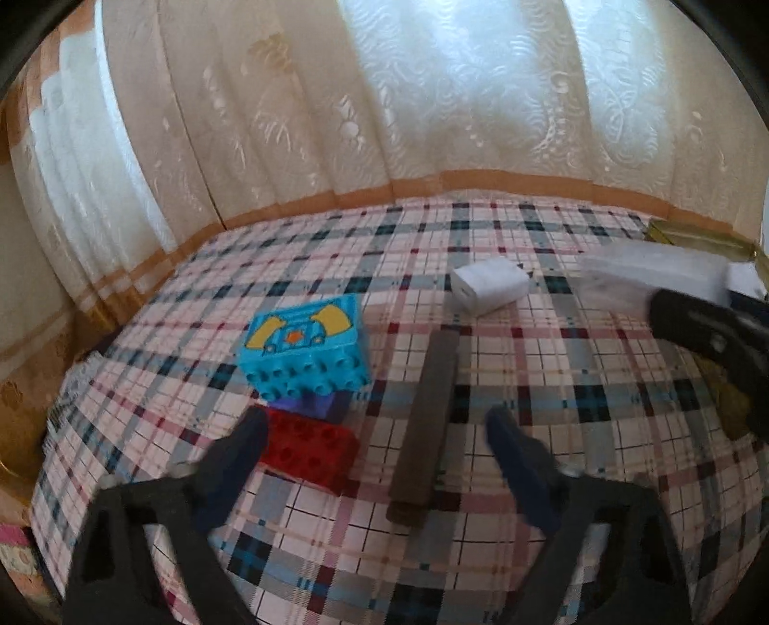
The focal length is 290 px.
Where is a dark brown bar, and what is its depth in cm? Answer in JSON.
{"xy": [426, 423], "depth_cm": 12.3}
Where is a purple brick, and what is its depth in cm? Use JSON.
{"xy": [315, 404], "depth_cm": 14.8}
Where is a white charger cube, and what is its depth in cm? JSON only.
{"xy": [488, 284], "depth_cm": 18.6}
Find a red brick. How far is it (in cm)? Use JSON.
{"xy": [308, 450], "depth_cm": 12.7}
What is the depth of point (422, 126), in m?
0.299
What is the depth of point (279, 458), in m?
0.127
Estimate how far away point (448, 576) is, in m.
0.088
